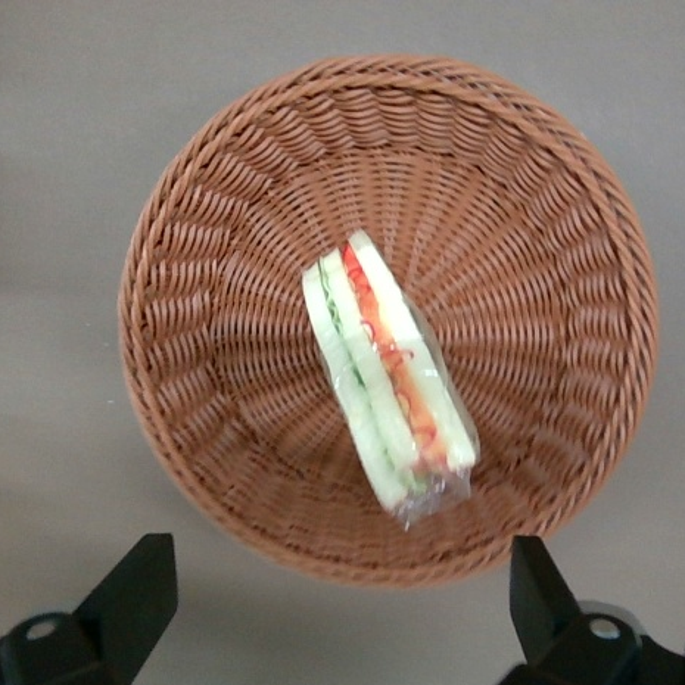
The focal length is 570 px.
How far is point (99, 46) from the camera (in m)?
0.333
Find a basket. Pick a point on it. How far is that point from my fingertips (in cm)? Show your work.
Where the fingertips would meet: at (347, 544), depth: about 16.3 cm
Basket: at (209, 221), depth: about 32.4 cm
Forward = object depth - fingertip depth = 32.4 - 16.3 = 16.1 cm
Right of the fingertips: about -9.0 cm
Down from the fingertips: about -13.2 cm
Straight-line distance = sqrt(forward^2 + right^2 + down^2) = sqrt(16.1^2 + (-9.0)^2 + (-13.2)^2) = 22.7 cm
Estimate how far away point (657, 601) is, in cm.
39.5
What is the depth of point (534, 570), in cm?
12.5
